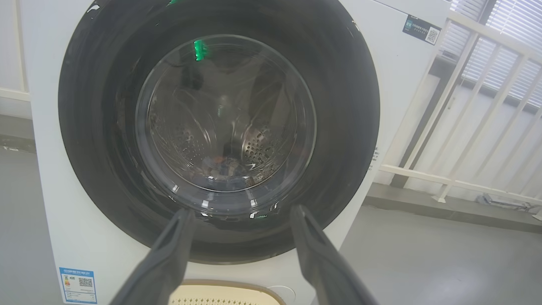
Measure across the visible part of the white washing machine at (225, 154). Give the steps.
Real size: about 60.3 cm
Edges: (38, 154), (383, 154)
Size in pixels = 383 - 38 = 345 px
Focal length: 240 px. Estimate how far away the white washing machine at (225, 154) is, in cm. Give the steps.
Depth = focal length * real size / size in pixels = 240 * 60.3 / 345 = 41.9 cm
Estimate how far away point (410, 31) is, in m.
0.363
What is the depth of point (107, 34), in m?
0.297
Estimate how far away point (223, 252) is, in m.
0.471
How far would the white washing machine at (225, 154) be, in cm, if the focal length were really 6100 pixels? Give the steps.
Depth = focal length * real size / size in pixels = 6100 * 60.3 / 345 = 1066.2 cm
